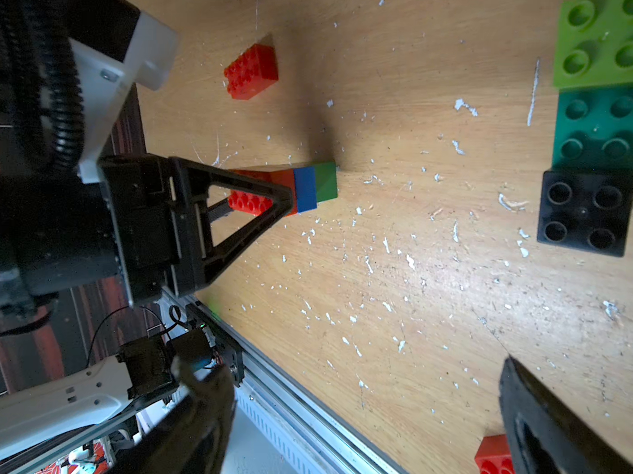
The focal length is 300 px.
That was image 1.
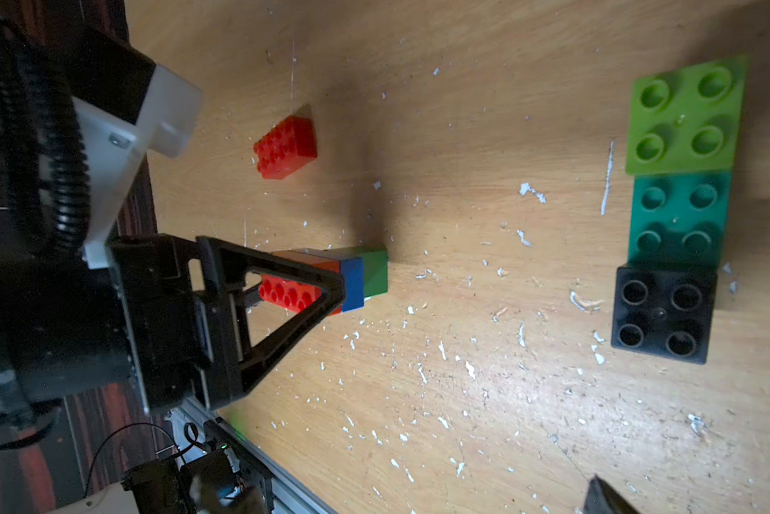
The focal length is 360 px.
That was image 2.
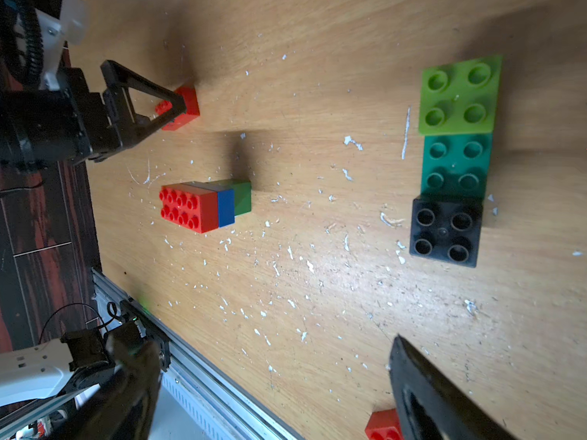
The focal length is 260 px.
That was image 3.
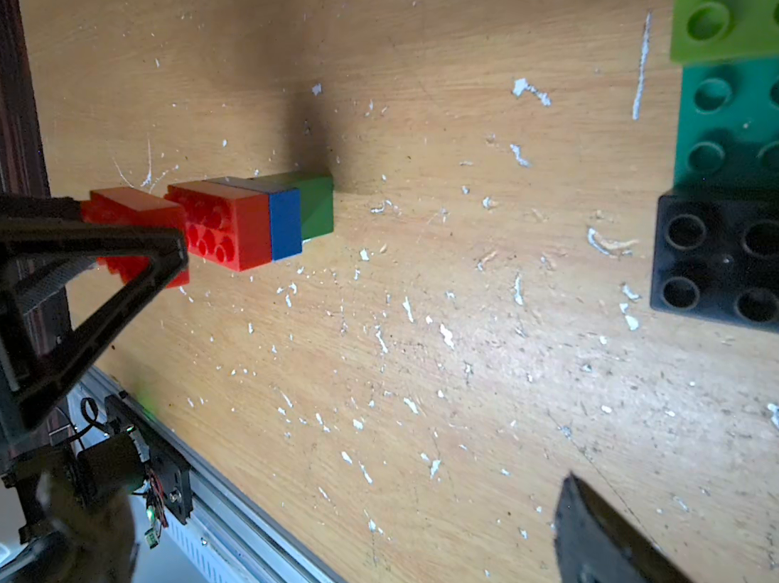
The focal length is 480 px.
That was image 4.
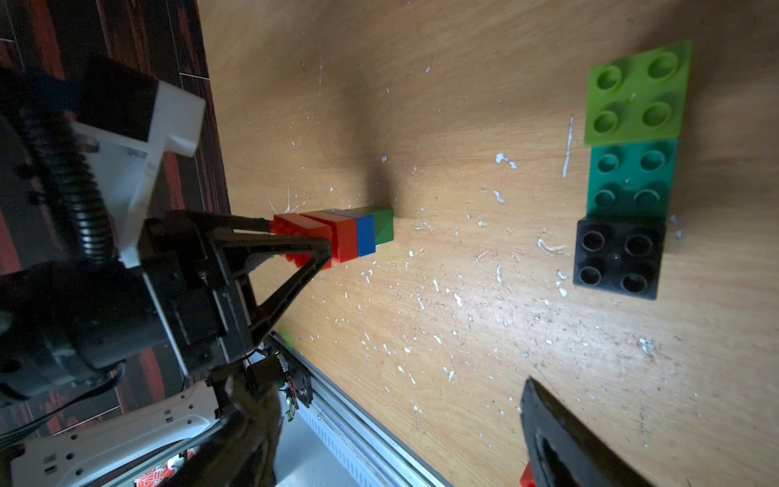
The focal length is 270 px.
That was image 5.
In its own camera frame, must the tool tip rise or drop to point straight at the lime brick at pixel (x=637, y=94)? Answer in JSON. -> {"answer": "up"}
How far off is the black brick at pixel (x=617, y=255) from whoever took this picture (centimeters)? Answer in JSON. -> {"answer_cm": 12.2}
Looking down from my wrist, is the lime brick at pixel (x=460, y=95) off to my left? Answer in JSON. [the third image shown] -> {"answer": false}
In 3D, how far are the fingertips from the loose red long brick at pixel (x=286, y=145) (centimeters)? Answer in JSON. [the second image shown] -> {"answer_cm": 29.3}
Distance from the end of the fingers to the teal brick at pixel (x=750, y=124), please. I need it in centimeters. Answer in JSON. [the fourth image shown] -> {"answer_cm": 13.9}
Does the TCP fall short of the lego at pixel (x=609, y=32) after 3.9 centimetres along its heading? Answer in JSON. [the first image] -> {"answer": true}
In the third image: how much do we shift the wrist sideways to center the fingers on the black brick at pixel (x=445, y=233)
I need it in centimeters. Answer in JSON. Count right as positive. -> {"right_cm": 9.2}
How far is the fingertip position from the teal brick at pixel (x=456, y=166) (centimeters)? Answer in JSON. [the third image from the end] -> {"answer_cm": 13.5}
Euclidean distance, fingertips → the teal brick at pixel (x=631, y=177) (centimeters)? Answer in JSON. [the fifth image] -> {"answer_cm": 14.0}
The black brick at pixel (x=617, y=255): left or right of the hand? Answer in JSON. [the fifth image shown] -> {"answer": "right"}
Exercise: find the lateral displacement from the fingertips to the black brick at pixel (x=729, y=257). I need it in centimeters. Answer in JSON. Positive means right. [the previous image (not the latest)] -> {"right_cm": 9.9}
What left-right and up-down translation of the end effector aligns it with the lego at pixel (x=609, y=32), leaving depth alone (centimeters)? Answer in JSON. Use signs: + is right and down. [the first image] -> {"right_cm": 9.1, "down_cm": -9.2}
